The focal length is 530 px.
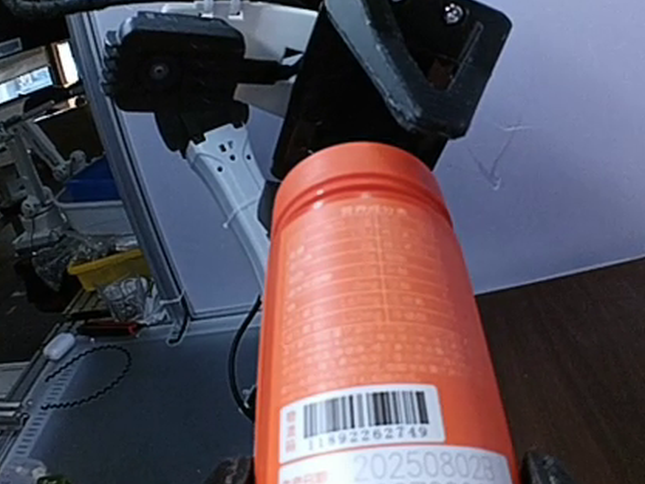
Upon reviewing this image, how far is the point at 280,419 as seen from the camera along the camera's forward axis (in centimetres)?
8.8

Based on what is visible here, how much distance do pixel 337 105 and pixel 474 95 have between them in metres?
0.07

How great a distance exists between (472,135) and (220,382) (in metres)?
0.47

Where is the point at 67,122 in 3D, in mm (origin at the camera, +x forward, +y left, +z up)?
(1279, 694, 305)

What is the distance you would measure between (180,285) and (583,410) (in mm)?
595

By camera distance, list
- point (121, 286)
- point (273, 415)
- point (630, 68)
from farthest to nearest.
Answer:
point (121, 286) → point (630, 68) → point (273, 415)

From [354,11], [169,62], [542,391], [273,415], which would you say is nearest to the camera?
[273,415]

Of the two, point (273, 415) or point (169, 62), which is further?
point (169, 62)

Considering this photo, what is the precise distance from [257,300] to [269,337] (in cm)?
68.2

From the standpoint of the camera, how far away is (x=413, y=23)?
16.7 cm

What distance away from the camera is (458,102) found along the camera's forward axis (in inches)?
5.31

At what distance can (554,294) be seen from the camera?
2.165ft

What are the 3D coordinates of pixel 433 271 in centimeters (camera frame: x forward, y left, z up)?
(10.4, -2.2, -0.6)

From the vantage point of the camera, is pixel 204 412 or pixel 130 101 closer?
pixel 130 101

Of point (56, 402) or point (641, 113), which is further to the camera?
point (56, 402)

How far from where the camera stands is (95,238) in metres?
0.96

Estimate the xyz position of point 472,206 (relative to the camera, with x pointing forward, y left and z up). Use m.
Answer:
(0.720, -0.212, 0.049)

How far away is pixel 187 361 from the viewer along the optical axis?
28.63 inches

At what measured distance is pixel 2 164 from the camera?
12.114 ft

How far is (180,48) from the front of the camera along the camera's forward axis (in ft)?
0.60

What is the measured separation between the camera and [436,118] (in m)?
0.13

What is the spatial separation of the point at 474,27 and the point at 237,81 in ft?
0.31

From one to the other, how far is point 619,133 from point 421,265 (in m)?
0.70
